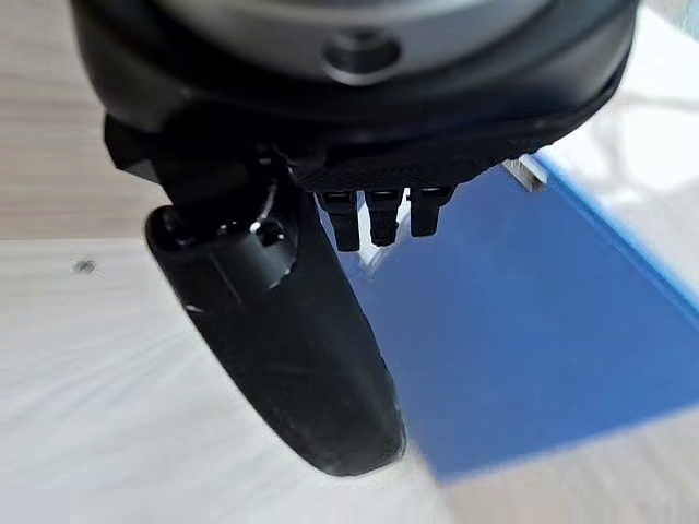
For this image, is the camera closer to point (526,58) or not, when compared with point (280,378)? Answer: yes
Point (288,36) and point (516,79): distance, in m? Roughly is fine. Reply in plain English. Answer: Just about 0.03 m.
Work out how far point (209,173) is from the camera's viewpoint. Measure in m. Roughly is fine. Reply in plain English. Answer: It's 0.06 m away.
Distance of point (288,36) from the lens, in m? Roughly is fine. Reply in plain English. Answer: It's roughly 0.04 m from the lens.
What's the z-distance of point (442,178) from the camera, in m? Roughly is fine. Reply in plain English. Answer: Depth: 0.07 m.
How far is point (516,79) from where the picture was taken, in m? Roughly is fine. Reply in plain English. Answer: About 0.05 m.
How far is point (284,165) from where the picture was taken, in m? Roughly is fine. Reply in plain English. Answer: That's 0.06 m.
